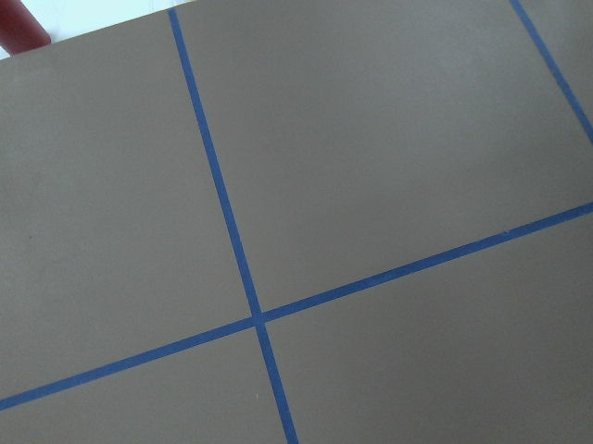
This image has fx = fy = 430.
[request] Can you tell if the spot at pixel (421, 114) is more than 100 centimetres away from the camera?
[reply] no
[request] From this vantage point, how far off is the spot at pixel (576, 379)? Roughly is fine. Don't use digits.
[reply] thirty-nine centimetres
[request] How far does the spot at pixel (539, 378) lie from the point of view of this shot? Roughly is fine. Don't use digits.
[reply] forty centimetres
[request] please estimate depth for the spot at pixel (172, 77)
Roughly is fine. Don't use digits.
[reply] fifty-one centimetres
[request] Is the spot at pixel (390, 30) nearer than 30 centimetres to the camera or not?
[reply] no
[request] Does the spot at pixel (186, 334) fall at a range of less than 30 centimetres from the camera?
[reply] no
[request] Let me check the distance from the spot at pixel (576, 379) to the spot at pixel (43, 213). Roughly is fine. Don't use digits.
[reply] fifty-six centimetres
